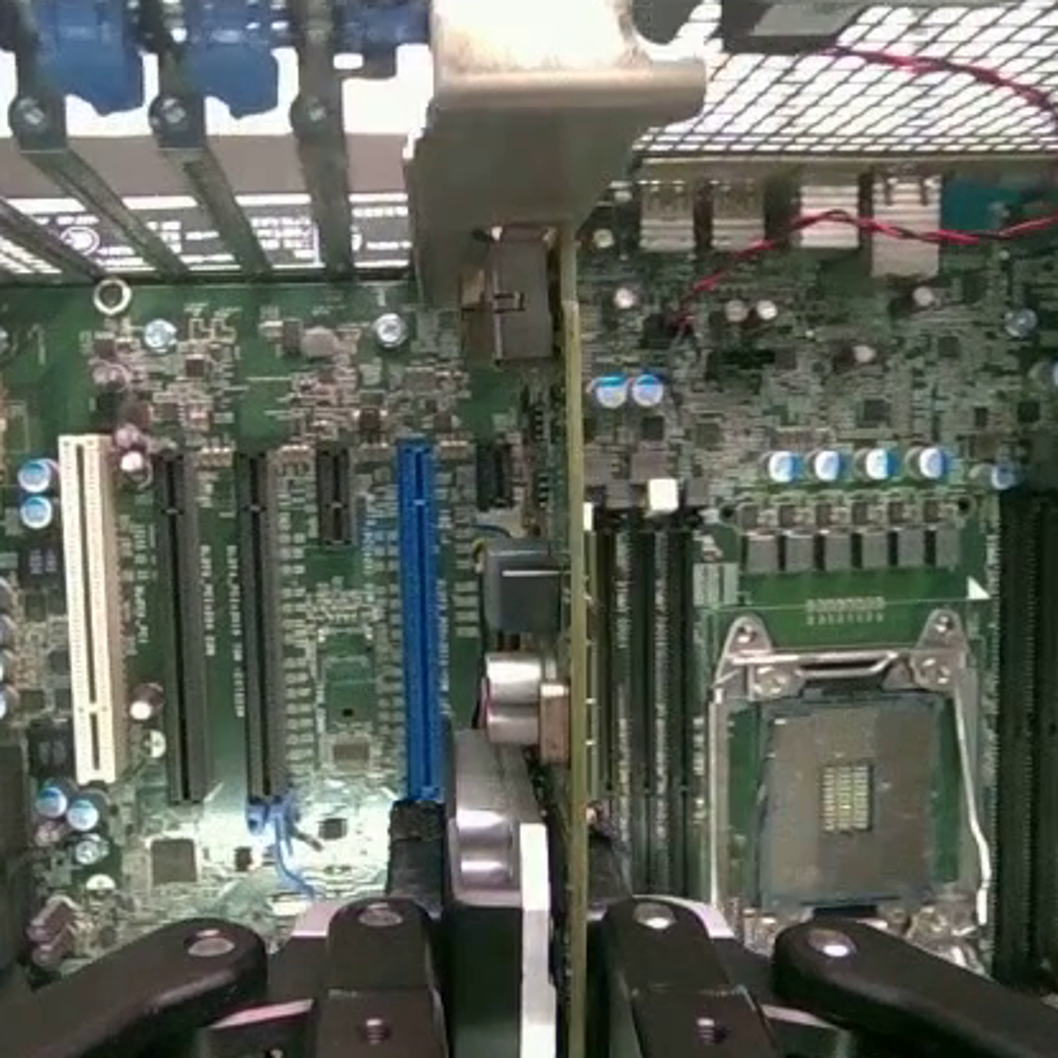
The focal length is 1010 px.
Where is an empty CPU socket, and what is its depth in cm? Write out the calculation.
Pixel: (850, 796)
Edge pixels: (857, 694), (857, 903)
Apparent size = 903 - 694 = 209 px
Physical size ~ 5.8 cm
Depth = focal length * physical size / apparent size = 1010 * 5.8 / 209 = 28.0 cm
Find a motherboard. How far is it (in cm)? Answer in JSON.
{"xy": [297, 643], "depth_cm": 26.1}
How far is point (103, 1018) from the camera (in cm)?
8.6
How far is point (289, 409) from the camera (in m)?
0.258
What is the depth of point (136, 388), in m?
0.255
